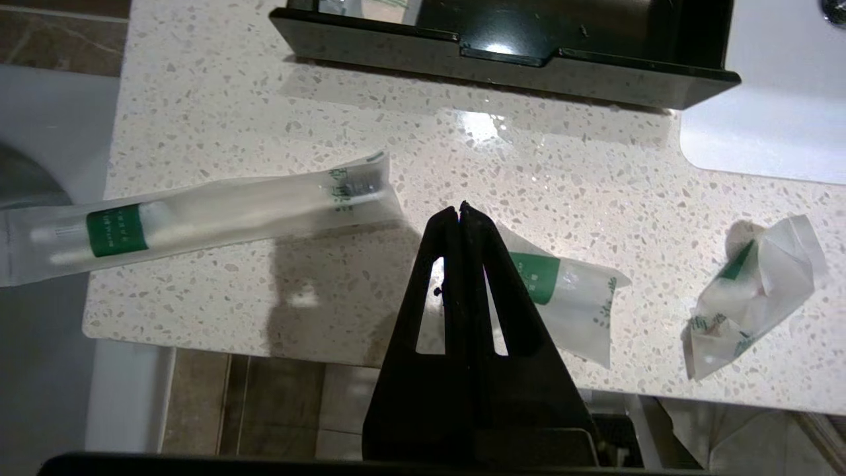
[request] Checking: how far is the small packet at (568, 291) from my camera right now?
1. 12 in
2. 8 in
[reply] 2
[request] I'm wondering whether the crumpled packet at (753, 291) is less wide than 3 in.
1. No
2. Yes
[reply] 2
[request] depth of the crumpled packet at (753, 291)
1. 9 in
2. 13 in
[reply] 1
[request] How far does the crumpled packet at (753, 291) extend at its longest?
1. 3 in
2. 2 in
[reply] 1
[request] I want to know how far the crumpled packet at (753, 291) is from the small packet at (568, 291).
1. 3 in
2. 7 in
3. 11 in
4. 4 in
[reply] 4
